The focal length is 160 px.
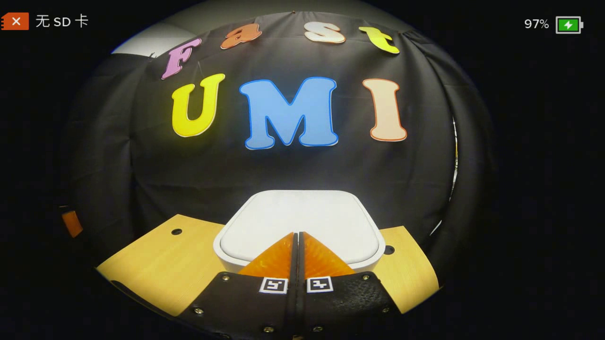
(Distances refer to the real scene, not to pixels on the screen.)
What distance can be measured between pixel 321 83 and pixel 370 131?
0.27 meters

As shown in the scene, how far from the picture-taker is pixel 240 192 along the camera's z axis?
584 millimetres

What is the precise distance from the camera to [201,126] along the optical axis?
18.93 inches

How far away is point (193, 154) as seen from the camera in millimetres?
527

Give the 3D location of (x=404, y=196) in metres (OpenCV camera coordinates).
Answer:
(0.453, 0.110, 0.543)

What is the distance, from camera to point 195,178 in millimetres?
561

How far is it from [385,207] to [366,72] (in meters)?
0.64

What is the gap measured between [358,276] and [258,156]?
1.743 feet

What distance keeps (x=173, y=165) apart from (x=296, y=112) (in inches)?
24.90

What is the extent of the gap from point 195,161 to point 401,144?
0.86m

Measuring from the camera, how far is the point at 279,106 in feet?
1.56

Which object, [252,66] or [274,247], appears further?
[252,66]

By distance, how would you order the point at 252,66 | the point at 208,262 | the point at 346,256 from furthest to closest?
the point at 252,66, the point at 208,262, the point at 346,256

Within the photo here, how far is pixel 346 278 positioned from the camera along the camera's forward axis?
6.3 cm

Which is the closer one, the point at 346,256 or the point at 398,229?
the point at 346,256

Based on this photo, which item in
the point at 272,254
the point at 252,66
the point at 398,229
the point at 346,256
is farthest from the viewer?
the point at 398,229

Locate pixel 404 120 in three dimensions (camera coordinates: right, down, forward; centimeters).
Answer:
(42.0, -24.5, 47.2)

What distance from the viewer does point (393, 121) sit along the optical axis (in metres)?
0.48

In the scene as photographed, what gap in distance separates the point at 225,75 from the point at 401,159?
81.3 centimetres

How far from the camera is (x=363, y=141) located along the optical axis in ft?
1.69

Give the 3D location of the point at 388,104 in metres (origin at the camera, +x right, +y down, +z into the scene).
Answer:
(0.343, -0.310, 0.461)

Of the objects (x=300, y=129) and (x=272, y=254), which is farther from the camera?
(x=300, y=129)

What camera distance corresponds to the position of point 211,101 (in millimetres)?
452
